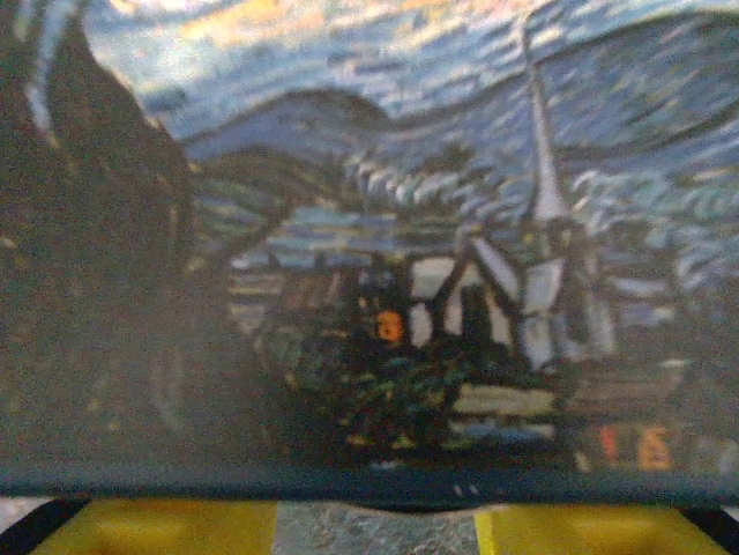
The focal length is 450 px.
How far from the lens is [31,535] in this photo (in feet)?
0.181

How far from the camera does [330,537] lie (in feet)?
0.341

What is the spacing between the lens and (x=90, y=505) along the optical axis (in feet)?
0.200

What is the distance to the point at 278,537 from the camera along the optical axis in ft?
0.343

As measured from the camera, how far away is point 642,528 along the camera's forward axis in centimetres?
5.8
